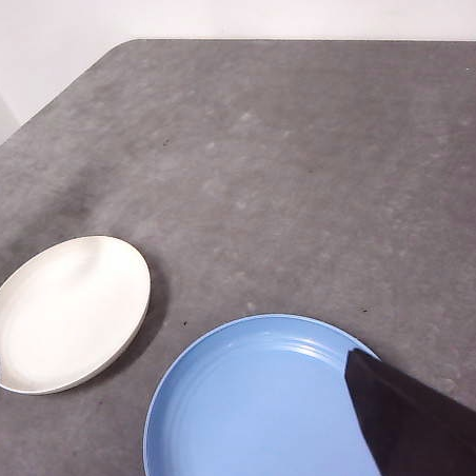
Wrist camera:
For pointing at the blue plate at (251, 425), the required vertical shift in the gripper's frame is down.
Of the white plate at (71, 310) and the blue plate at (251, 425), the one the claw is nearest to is the blue plate.
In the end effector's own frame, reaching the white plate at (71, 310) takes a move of 11.2 cm left, 17.9 cm down and 36.3 cm forward.
